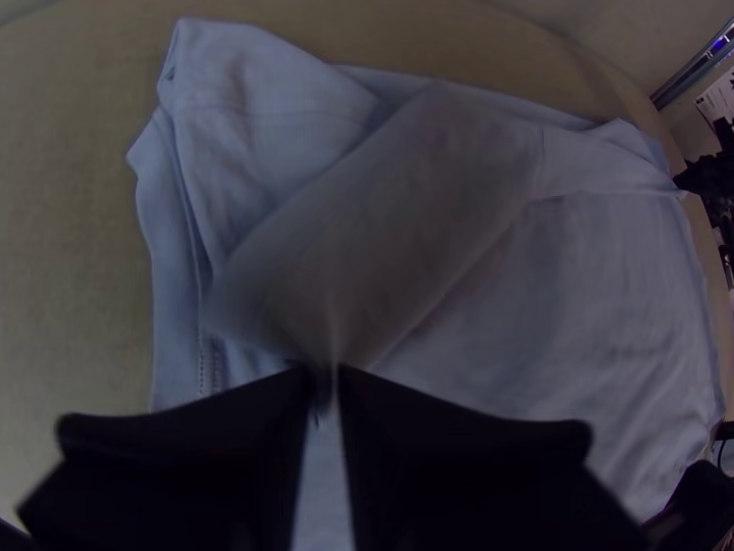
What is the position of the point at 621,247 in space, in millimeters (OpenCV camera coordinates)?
(221, -24, 246)

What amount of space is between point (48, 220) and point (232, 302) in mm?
107

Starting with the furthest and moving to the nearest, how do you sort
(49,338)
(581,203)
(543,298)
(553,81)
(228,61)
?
(553,81) → (581,203) → (543,298) → (228,61) → (49,338)

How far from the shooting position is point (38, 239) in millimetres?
110

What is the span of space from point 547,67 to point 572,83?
0.142 ft

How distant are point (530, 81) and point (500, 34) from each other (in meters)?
0.077

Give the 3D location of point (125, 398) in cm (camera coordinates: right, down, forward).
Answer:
(-9.4, 4.9, 10.9)

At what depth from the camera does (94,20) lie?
0.498 ft

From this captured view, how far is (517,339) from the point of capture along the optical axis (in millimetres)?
177

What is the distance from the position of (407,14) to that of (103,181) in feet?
0.901

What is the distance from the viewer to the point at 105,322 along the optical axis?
114mm

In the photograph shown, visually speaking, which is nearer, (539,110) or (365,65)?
(365,65)

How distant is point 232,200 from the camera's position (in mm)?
126

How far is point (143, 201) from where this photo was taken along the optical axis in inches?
4.91

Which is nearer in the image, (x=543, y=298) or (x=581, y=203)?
(x=543, y=298)

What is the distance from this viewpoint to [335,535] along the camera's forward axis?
0.400 feet

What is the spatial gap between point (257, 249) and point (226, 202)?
2.3 centimetres

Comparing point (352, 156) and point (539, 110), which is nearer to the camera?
point (352, 156)

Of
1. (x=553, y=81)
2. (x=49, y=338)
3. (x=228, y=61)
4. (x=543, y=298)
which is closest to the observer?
(x=49, y=338)

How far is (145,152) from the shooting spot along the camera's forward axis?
12.6 cm

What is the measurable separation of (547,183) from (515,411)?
0.484 ft

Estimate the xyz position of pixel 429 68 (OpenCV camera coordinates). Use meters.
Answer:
(0.050, -0.151, 0.225)

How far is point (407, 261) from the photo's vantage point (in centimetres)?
14.4
